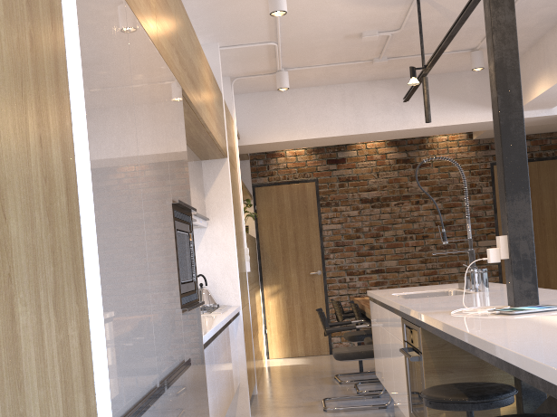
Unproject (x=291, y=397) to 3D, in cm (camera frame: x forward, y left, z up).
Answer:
(682, -11, -162)

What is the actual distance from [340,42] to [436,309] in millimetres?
3511

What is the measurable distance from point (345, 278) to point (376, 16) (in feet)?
14.3

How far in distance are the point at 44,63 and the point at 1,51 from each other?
0.24m

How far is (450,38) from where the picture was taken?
4548 millimetres

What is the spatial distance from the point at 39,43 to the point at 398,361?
3.34m

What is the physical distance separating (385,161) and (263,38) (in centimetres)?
392

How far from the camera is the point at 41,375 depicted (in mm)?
1297

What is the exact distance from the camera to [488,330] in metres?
2.50

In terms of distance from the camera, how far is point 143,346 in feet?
7.16

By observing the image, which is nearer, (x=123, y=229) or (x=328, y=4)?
(x=123, y=229)

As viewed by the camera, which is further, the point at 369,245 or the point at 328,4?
the point at 369,245

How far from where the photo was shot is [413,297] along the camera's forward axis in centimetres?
516

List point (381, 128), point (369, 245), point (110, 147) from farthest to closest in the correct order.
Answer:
point (369, 245) > point (381, 128) > point (110, 147)

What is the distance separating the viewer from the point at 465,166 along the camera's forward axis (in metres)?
9.76

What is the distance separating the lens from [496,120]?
339cm

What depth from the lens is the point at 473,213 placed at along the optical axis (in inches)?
383

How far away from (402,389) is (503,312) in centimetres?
145

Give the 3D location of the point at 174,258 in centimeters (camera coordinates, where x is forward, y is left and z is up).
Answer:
(291, 38, -18)

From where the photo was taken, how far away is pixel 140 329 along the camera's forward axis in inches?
85.3

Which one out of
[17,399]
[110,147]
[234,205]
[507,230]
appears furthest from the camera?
[234,205]

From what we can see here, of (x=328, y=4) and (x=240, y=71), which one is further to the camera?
(x=240, y=71)

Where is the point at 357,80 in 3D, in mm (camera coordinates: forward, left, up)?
(8011, -761, 1235)
